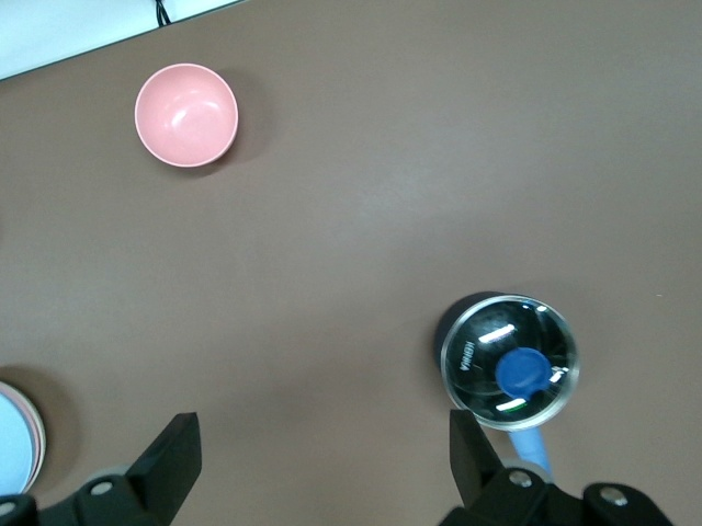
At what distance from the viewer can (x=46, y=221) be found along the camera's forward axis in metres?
0.619

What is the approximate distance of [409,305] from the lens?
617 millimetres

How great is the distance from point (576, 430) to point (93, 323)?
0.734 metres

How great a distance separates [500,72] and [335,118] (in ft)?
0.800

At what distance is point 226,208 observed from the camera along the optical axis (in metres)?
0.614

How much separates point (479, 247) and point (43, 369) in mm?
672

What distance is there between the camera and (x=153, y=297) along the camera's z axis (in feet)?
2.043

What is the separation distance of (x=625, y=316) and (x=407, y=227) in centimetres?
34.5

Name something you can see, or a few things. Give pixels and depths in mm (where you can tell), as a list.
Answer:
- saucepan (510, 359): 512 mm
- pink bowl (184, 114): 599 mm
- blue plate (15, 454)

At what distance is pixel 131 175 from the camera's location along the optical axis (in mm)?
614

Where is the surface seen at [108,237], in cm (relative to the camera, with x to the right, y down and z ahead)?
(-36.1, -4.0, 61.9)

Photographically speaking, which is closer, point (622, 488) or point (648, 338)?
point (622, 488)

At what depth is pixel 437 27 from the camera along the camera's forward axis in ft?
1.955

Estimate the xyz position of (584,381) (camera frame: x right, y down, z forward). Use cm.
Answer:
(33.9, 17.3, 62.0)

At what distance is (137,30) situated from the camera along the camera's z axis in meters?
0.602

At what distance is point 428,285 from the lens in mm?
615

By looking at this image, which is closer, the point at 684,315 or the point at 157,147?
the point at 157,147
